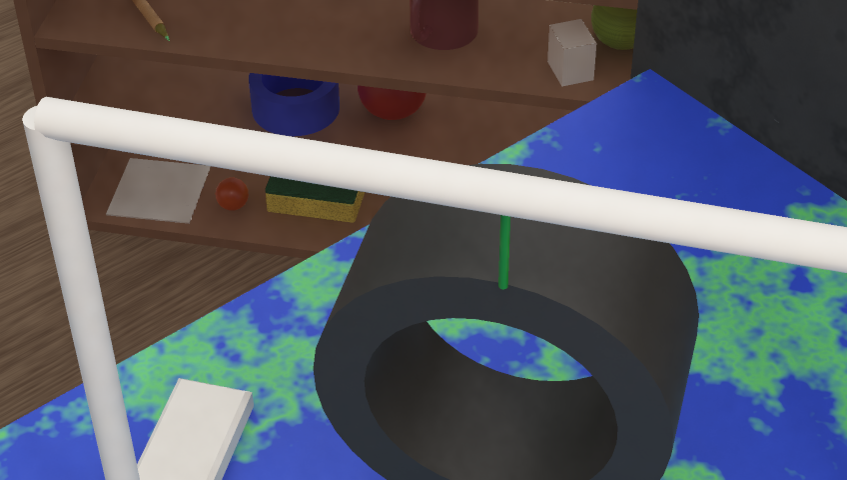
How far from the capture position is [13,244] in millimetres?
2040

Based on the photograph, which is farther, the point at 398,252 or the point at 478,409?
the point at 478,409

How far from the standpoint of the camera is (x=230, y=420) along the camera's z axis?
2.037 feet

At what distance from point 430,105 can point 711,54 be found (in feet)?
4.071

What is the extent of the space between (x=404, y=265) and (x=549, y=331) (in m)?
0.044

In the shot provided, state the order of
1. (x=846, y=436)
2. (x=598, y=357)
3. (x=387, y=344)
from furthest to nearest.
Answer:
(x=846, y=436), (x=387, y=344), (x=598, y=357)

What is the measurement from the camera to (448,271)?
44.8cm

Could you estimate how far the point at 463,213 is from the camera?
465 mm

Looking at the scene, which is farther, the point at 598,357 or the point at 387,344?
the point at 387,344

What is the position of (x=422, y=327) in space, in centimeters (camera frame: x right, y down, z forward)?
(0.0, 2.8, 53.0)

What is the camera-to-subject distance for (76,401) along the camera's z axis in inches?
25.35

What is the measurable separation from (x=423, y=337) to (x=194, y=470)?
12.4 cm

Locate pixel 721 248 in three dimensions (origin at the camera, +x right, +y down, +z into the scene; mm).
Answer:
(74, 2, 406)

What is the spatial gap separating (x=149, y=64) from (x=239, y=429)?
4.843 ft

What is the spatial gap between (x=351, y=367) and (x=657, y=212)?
118 mm

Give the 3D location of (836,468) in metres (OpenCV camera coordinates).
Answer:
(0.155, 0.086, 0.617)

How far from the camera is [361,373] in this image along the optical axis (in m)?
0.484

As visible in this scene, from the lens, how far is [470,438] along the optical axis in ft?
1.704

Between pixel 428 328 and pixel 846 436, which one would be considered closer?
pixel 428 328

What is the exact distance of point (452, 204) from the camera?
16.52 inches

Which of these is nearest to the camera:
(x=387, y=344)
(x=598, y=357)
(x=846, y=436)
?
(x=598, y=357)

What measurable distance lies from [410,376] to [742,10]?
0.943ft

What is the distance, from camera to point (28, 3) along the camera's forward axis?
1.829 m
